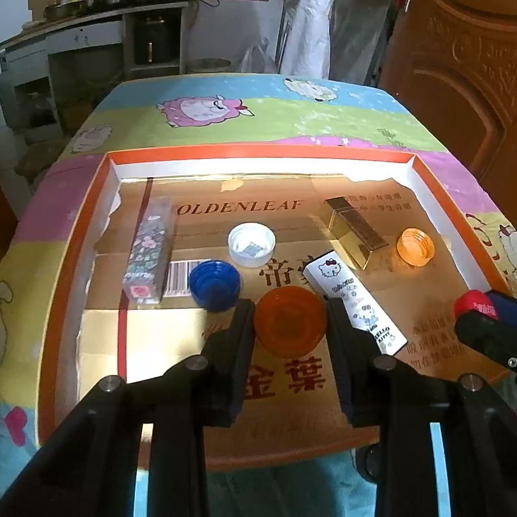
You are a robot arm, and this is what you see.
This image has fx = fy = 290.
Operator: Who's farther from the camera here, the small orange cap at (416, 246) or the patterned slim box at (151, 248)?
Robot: small orange cap
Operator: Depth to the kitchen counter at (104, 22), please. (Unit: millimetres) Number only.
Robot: 975
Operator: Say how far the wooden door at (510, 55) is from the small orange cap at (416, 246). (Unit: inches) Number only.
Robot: 24.0
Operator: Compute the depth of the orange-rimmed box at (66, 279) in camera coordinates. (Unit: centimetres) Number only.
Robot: 13.5
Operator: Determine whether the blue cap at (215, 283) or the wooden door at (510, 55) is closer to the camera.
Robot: blue cap
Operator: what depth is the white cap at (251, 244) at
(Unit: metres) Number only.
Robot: 0.185
